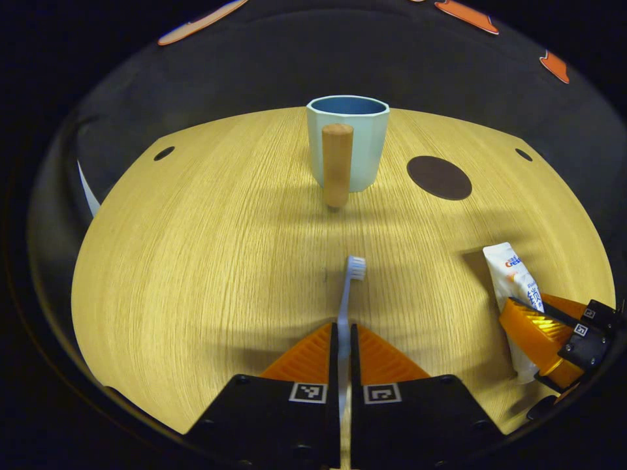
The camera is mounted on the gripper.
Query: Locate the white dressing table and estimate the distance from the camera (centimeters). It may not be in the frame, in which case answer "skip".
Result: skip
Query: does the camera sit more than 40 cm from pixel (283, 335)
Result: nope
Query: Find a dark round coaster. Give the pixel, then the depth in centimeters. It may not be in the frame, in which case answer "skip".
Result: (439, 177), 24 cm
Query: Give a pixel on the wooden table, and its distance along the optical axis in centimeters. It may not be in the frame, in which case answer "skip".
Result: (195, 260), 20 cm
